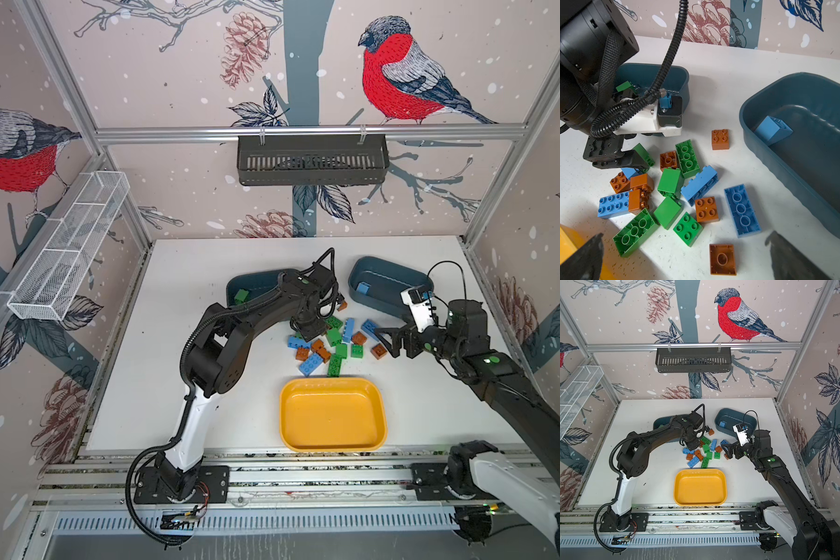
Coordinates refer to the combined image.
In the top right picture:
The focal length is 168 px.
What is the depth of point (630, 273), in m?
0.249
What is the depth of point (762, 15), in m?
0.427
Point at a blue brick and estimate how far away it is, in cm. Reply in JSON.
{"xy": [773, 129], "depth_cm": 28.2}
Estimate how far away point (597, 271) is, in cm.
8.7
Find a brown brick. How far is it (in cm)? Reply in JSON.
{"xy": [722, 259], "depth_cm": 21.9}
